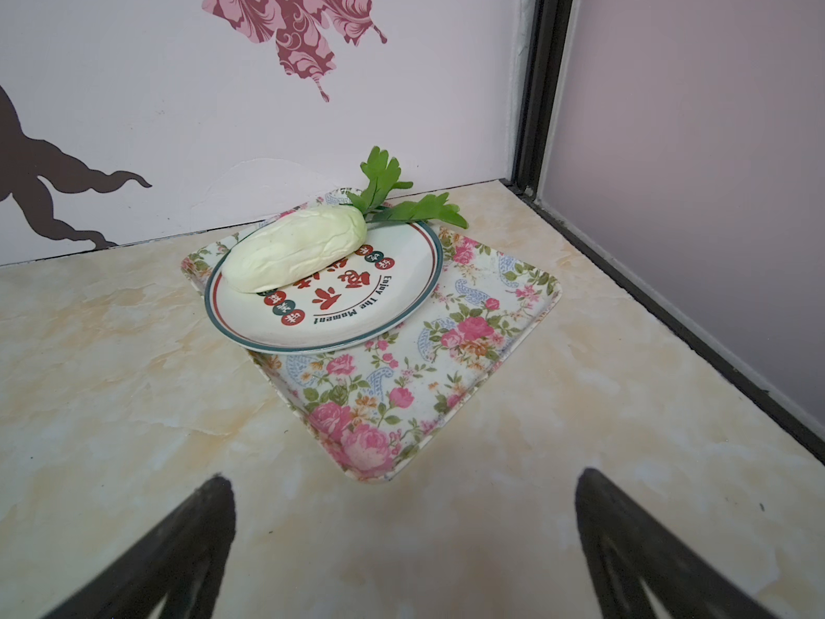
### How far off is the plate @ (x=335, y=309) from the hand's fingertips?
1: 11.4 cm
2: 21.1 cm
2

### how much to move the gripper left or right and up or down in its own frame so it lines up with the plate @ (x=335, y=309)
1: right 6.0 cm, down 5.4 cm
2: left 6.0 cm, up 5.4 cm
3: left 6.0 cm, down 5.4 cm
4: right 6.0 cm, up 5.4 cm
3

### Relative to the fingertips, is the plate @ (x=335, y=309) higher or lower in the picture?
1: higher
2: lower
1

